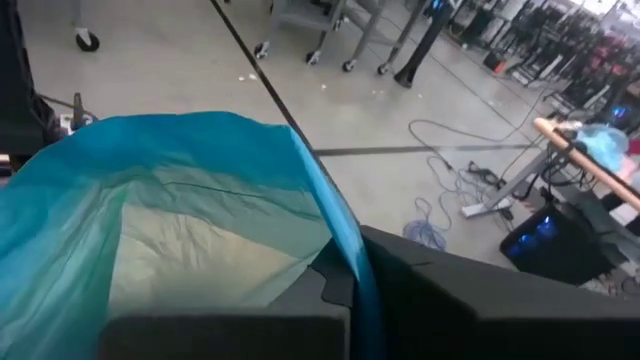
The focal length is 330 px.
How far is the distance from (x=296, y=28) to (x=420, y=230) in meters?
2.75

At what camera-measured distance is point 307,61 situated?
3213 mm

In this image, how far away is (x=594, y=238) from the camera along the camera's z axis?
1871 mm

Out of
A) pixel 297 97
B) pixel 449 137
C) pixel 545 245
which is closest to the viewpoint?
pixel 545 245

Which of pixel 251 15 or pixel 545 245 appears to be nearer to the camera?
pixel 545 245

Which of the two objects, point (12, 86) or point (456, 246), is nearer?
point (12, 86)

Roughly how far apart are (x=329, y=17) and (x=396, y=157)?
1.59 meters

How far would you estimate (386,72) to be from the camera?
385.7 cm

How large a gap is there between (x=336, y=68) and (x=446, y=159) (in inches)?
57.36

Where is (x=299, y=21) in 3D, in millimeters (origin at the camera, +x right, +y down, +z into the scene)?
(-196, -1440, 2889)

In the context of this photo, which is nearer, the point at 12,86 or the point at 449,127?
the point at 12,86

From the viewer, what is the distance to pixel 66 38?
2.04 meters

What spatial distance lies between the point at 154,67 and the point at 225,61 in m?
0.59

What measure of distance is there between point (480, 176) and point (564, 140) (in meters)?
1.12

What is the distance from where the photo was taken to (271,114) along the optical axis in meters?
2.36

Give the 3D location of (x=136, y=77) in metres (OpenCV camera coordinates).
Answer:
(-1.175, -0.665, 2.041)

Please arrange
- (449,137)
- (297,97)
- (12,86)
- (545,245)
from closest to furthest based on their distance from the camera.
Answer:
(12,86) → (545,245) → (297,97) → (449,137)

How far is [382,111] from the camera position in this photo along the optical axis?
3139 millimetres

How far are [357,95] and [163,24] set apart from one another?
5.846ft

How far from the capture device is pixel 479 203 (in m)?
2.66

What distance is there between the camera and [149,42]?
93.16 inches

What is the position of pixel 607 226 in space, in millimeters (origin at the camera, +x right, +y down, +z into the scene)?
(1771, 274, 1985)

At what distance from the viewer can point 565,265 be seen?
6.484ft
